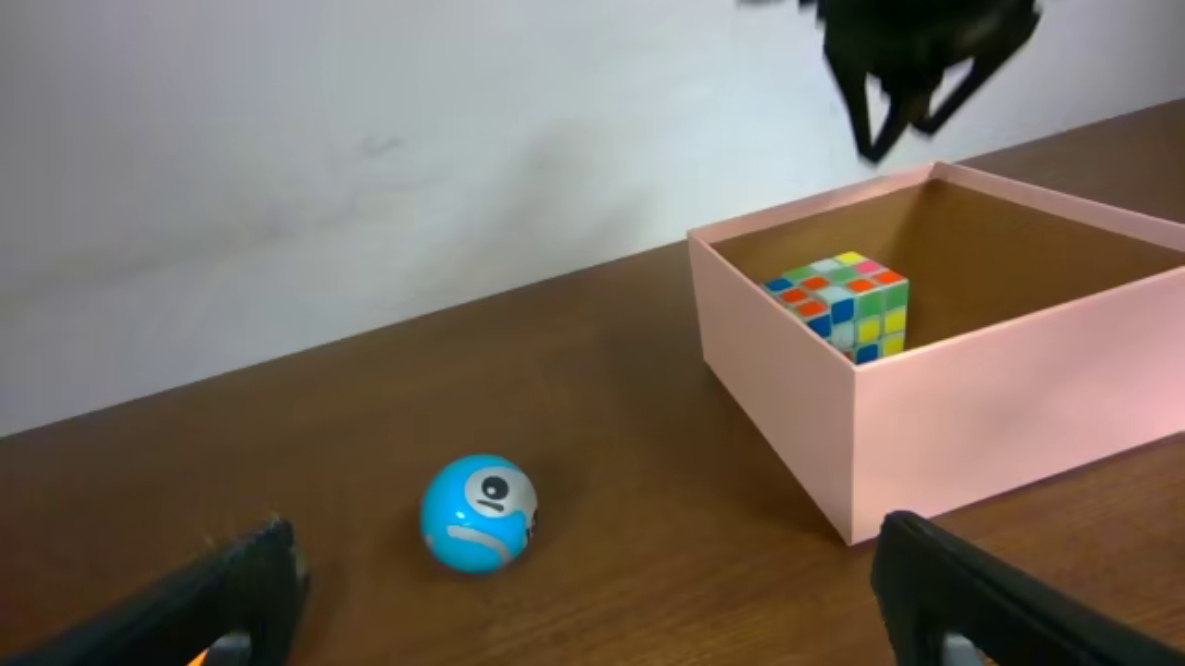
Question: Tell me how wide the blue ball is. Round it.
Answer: ~6cm

